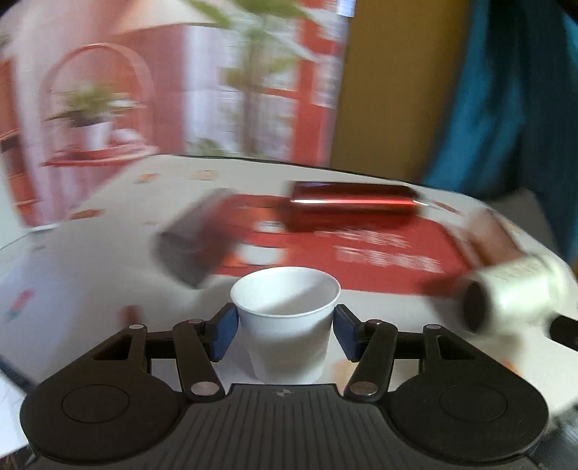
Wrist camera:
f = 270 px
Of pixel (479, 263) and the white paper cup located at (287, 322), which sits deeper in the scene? Pixel (479, 263).
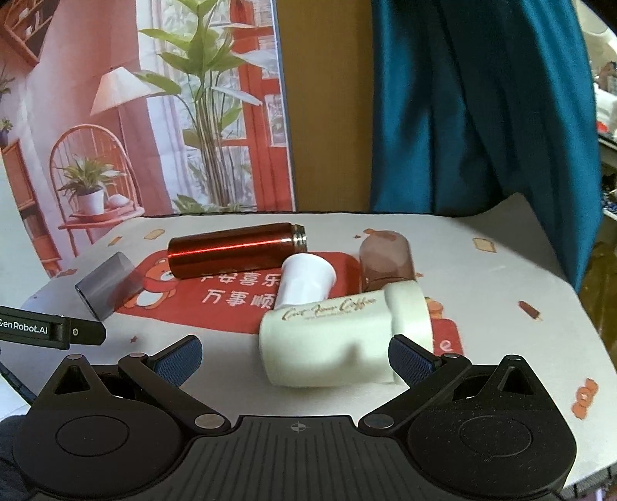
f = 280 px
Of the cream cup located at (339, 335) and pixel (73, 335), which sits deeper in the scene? The cream cup located at (339, 335).
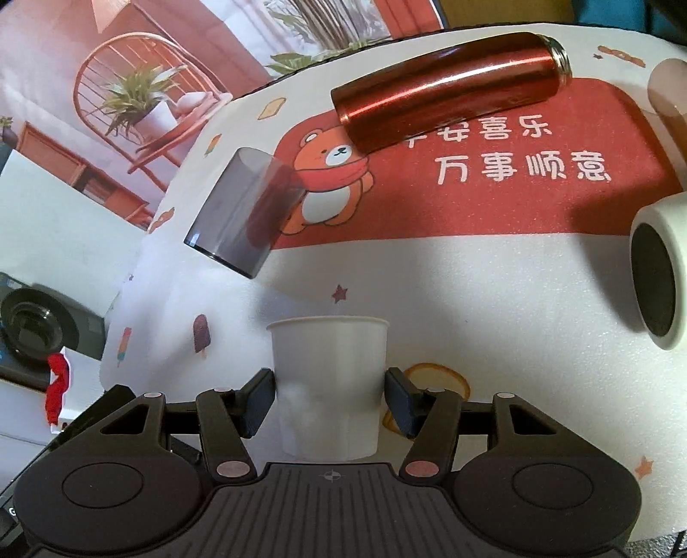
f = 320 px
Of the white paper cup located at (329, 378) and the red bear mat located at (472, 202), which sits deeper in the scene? The red bear mat.
